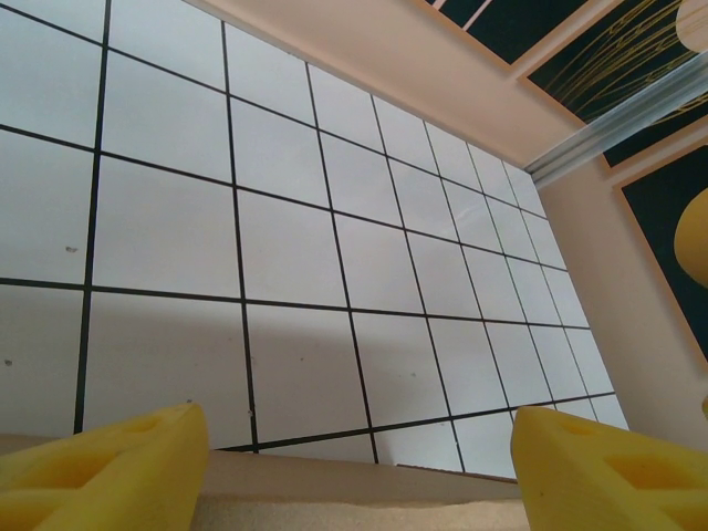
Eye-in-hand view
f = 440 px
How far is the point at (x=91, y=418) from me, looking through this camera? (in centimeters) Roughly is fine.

It's about 23 cm away.

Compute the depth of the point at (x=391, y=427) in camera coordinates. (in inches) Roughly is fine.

Its depth is about 14 in.

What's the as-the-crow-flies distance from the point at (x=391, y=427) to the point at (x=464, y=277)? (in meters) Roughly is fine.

Roughly 0.23 m.

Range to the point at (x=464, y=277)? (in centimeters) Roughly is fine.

Around 52 cm.

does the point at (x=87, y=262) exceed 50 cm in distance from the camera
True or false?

False.

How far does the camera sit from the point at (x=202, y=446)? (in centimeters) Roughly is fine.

About 9 cm from the camera.

